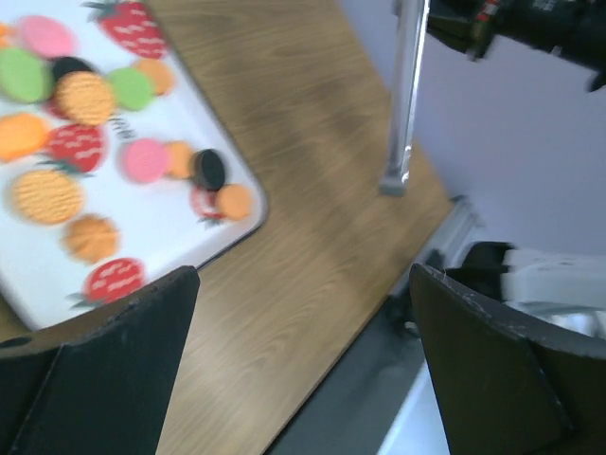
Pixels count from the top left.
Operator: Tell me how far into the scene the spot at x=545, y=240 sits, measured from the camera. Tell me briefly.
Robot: The range from the camera to the spot at x=545, y=240 is 76.7 centimeters.
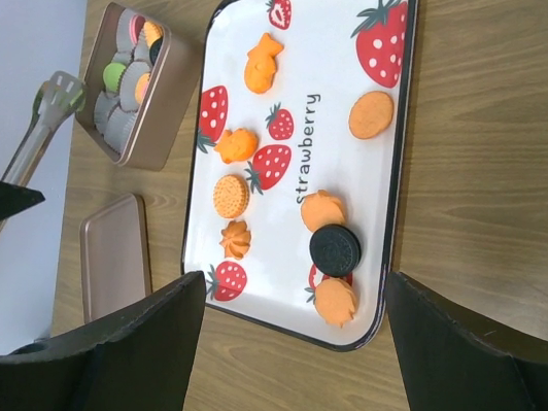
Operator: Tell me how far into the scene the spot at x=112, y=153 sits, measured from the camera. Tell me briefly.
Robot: The range from the camera to the spot at x=112, y=153 is 56.6 centimeters.
